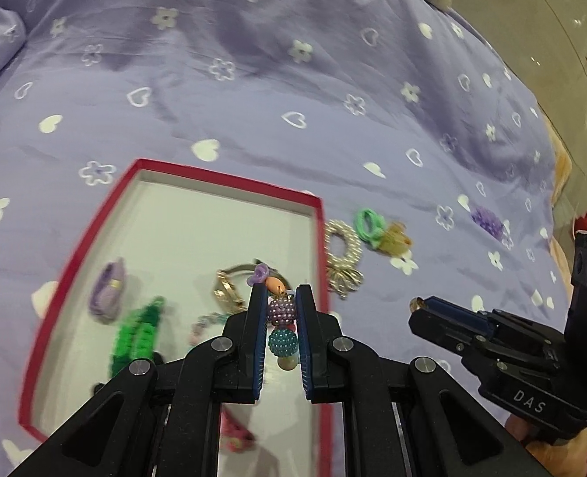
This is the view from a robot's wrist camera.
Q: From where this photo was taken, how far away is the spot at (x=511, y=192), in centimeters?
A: About 56.0 centimeters
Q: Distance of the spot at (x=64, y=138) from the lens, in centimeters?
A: About 23.6 centimeters
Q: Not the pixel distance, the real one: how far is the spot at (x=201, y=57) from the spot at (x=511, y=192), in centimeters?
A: About 79.9 centimeters
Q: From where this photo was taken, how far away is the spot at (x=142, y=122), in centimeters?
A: About 29.9 centimeters
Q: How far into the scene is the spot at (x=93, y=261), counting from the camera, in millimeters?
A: About 190 millimeters
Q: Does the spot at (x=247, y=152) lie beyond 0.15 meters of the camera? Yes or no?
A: Yes
